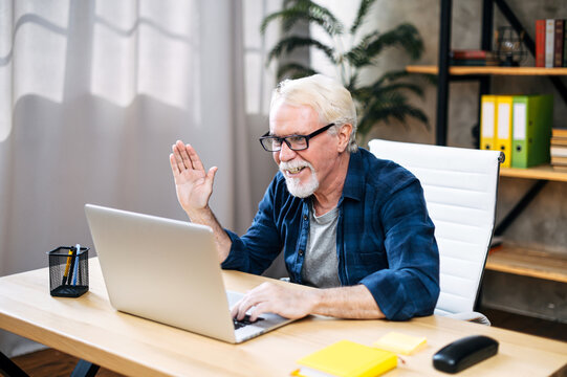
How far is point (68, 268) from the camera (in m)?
1.694
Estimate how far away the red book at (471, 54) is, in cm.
333.2
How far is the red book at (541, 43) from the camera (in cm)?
313.3
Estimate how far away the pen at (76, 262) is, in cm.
169.5
